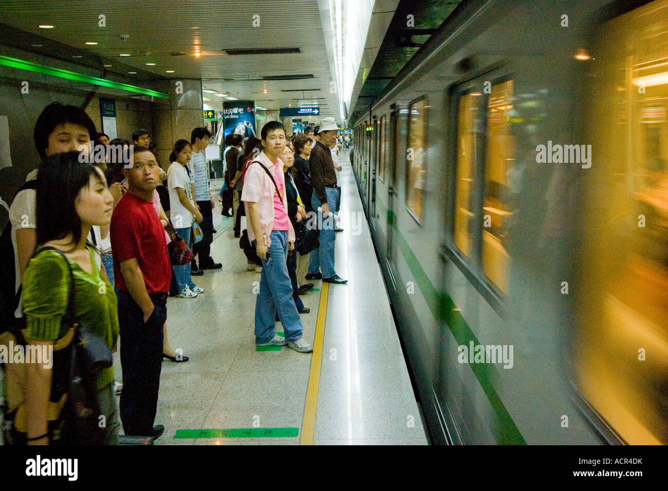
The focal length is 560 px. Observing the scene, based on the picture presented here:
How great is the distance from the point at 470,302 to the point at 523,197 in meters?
0.92

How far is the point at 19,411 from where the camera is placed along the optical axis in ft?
5.82

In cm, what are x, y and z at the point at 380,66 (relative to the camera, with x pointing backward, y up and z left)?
(-788, 251, -65)

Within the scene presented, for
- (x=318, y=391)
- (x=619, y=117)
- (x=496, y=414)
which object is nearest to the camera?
(x=619, y=117)

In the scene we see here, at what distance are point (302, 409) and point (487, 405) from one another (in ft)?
5.55

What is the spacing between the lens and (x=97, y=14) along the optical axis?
650 centimetres

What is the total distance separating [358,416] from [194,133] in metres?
4.41

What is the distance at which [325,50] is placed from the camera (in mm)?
10039

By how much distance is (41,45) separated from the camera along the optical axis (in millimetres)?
8727

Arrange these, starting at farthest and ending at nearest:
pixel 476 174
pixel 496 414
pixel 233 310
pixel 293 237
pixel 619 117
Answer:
pixel 233 310, pixel 293 237, pixel 476 174, pixel 496 414, pixel 619 117

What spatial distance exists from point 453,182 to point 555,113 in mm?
1620

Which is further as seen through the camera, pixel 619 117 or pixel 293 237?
pixel 293 237

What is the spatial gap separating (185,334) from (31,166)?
263 inches

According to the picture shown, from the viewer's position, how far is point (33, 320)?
169 cm

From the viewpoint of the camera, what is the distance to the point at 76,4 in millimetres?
6020

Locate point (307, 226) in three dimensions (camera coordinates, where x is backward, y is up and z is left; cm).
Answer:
(-640, 22, 30)

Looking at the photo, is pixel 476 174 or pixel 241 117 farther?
pixel 241 117

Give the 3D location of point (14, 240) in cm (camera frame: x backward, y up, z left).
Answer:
(-206, 2, 117)

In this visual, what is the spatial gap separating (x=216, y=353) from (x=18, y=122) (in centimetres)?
705

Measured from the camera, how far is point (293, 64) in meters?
11.8

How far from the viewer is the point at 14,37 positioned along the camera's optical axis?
26.1ft

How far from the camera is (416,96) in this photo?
188 inches

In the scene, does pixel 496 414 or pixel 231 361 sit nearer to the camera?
pixel 496 414
